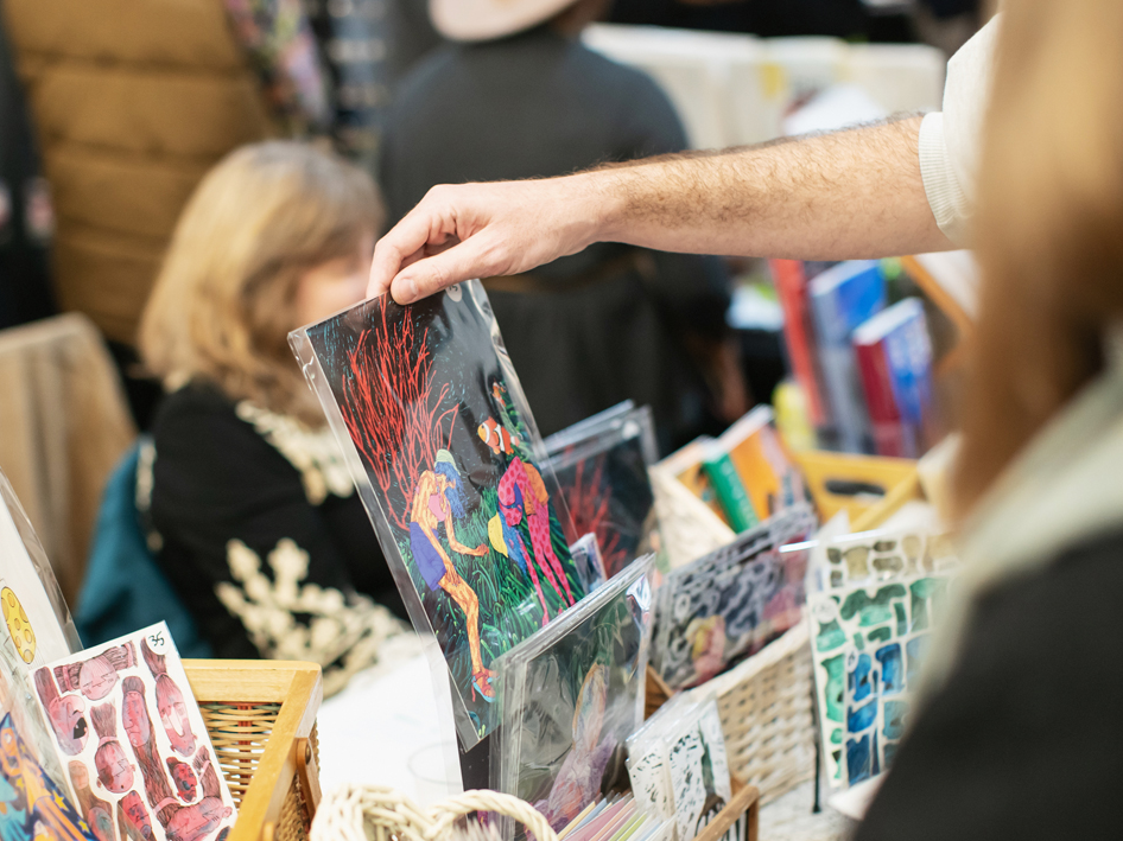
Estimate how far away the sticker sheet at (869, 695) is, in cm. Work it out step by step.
Opposite edges: (867, 585), (867, 779)
Real size ≈ 16.3 cm
Size in the image = 779 - 585 = 194 px
Focal length ≈ 1030 px
Depth = focal length × real size / size in the image = 1030 × 16.3 / 194 = 86.5 cm
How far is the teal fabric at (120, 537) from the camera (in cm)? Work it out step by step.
Opposite edges: (140, 439), (204, 657)
Real size ≈ 33.5 cm
Size in the image = √((204 - 140)² + (657 - 439)²) = 227 px
Depth = focal length × real size / size in the image = 1030 × 33.5 / 227 = 152.0 cm
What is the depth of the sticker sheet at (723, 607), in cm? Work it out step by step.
Opposite edges: (811, 505), (670, 686)
Real size ≈ 20.3 cm
Size in the image = √((811 - 670)² + (686 - 505)²) = 229 px
Depth = focal length × real size / size in the image = 1030 × 20.3 / 229 = 91.3 cm
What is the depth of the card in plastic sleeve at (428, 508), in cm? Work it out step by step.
Opposite edges: (323, 320), (496, 725)
Real size ≈ 31.8 cm
Size in the image = √((496 - 323)² + (725 - 320)²) = 440 px
Depth = focal length × real size / size in the image = 1030 × 31.8 / 440 = 74.4 cm
